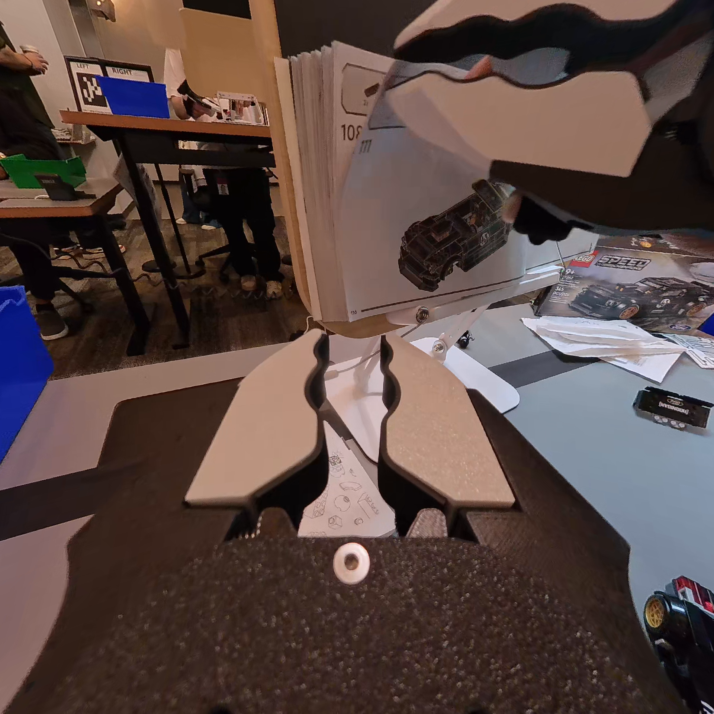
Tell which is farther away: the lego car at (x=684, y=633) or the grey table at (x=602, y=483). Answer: The grey table
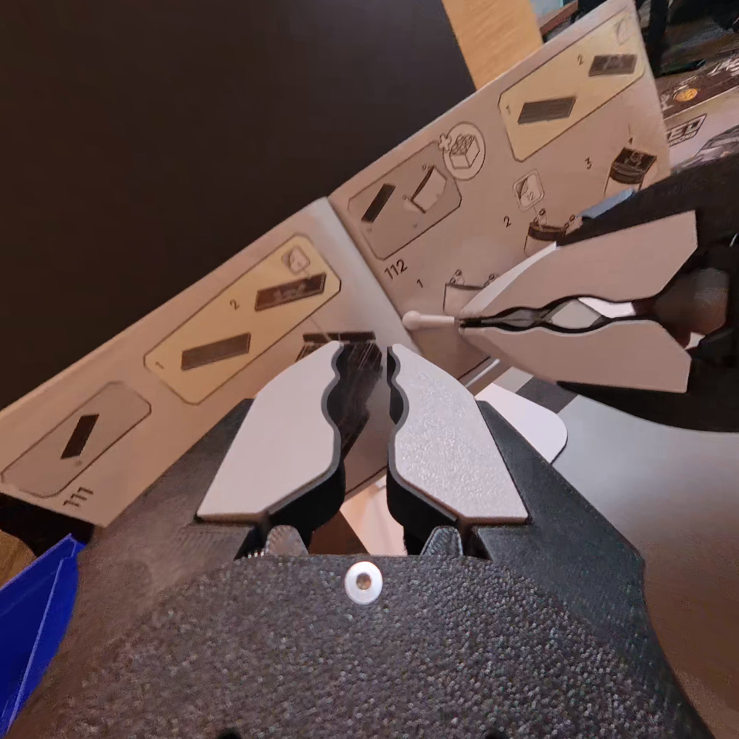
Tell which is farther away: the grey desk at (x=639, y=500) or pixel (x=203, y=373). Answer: The grey desk at (x=639, y=500)
